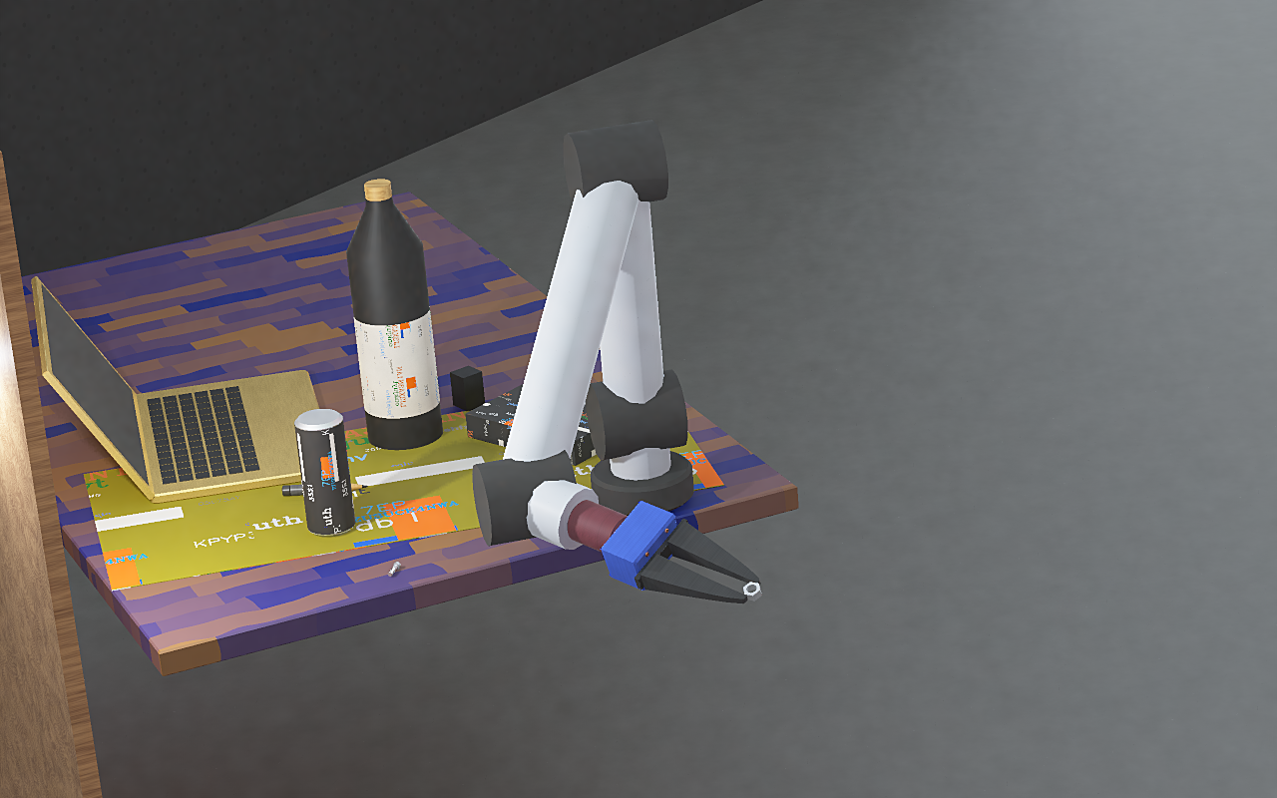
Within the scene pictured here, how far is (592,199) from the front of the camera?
3.708 m

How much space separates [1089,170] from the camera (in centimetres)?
684.8

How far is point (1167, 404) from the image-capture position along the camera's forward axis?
576.7 cm

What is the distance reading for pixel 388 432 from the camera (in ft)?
13.358

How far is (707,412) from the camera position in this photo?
5886 mm

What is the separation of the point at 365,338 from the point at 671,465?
40.4cm

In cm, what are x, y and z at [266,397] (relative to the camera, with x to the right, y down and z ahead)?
(-44.5, -0.2, 422.6)

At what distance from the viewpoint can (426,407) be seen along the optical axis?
4.070 m

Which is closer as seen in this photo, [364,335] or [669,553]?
[669,553]

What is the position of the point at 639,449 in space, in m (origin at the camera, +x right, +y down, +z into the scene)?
(0.002, 0.055, 3.846)

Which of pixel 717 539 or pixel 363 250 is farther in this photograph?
pixel 717 539

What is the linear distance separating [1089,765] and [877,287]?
181.8 cm

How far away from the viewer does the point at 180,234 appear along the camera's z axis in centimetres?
679.6

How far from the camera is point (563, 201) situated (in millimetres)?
6916

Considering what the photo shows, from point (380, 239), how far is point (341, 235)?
2.601 feet

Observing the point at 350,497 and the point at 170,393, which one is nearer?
the point at 350,497

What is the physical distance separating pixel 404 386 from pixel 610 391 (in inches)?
12.66
